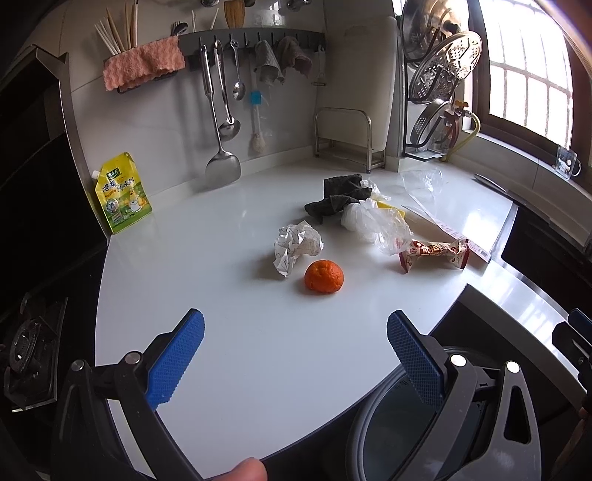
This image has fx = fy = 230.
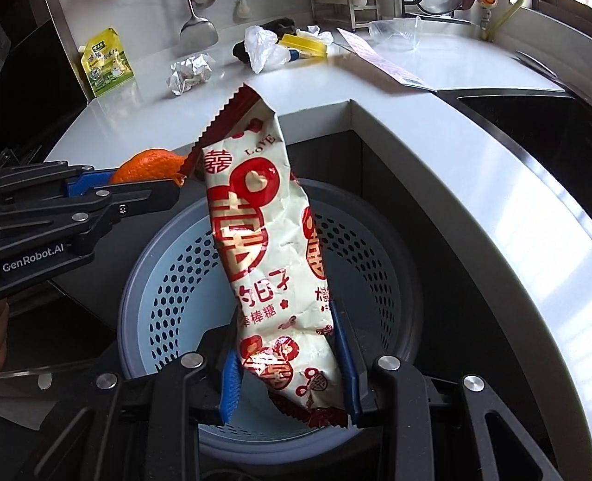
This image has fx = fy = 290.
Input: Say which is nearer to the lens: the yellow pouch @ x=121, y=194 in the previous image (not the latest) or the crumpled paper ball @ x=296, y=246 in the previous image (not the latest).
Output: The crumpled paper ball
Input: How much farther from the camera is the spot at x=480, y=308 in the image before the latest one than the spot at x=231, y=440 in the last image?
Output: 2.9 inches
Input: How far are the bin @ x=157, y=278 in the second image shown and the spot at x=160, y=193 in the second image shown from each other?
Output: Around 6.5 inches
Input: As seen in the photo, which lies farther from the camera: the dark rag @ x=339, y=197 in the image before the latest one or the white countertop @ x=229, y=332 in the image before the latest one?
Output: The dark rag
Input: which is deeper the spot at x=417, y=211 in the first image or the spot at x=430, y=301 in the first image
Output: The spot at x=417, y=211 in the first image
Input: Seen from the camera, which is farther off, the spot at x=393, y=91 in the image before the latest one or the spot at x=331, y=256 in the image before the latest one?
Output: The spot at x=393, y=91 in the image before the latest one
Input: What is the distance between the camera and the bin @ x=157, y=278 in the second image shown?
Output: Around 10.7 inches
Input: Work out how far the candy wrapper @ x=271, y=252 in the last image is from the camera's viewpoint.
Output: Around 3.4 inches
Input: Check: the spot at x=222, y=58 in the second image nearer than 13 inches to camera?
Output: No
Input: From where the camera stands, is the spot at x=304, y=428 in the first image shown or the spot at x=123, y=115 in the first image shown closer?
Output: The spot at x=304, y=428 in the first image shown
